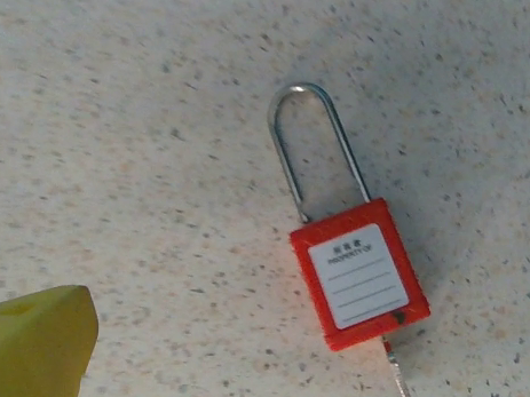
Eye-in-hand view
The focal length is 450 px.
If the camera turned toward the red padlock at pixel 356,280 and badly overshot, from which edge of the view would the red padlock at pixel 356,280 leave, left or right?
left
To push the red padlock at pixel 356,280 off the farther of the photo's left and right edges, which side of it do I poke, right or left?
right
